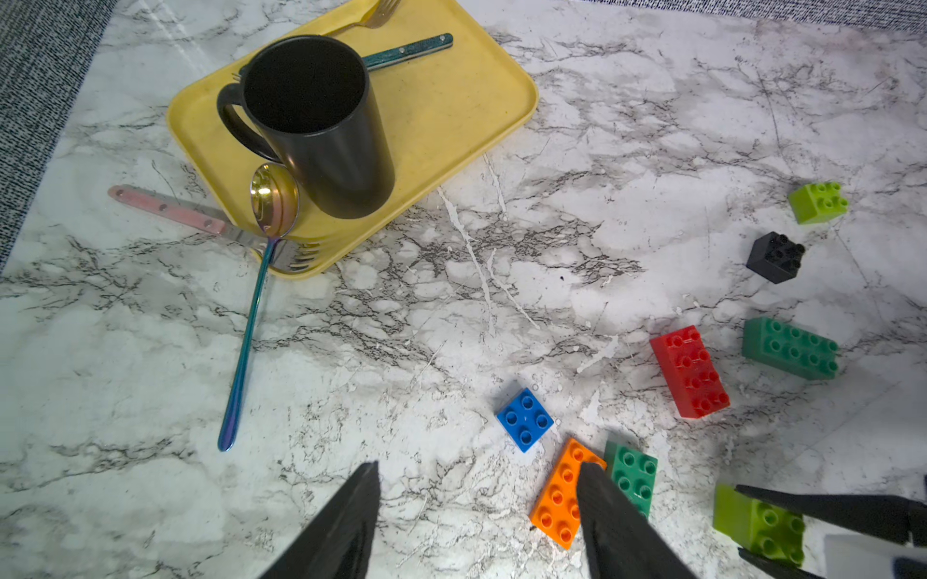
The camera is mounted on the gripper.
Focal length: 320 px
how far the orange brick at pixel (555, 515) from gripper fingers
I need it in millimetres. Roughly 176mm.
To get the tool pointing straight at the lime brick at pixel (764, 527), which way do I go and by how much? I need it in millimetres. Correction is 183mm right and 126mm down.
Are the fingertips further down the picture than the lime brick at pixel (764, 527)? No.
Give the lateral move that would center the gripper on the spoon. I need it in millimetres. Approximately 154mm left.
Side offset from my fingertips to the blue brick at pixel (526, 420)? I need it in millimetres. Looks like 38mm right.
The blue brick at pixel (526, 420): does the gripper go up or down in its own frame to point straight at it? Go down.
